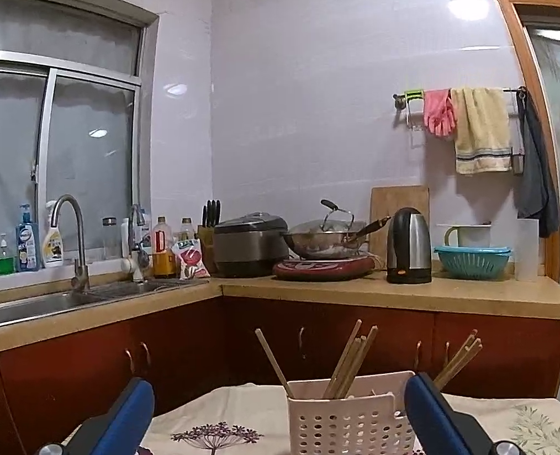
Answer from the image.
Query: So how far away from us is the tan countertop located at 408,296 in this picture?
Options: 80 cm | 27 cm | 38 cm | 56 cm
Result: 80 cm
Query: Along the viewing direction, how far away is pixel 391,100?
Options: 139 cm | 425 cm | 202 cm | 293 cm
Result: 139 cm
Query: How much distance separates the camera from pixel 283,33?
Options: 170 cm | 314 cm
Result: 170 cm
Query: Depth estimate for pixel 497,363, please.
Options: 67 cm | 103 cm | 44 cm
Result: 67 cm
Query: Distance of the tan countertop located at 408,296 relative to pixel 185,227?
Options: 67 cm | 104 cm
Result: 104 cm
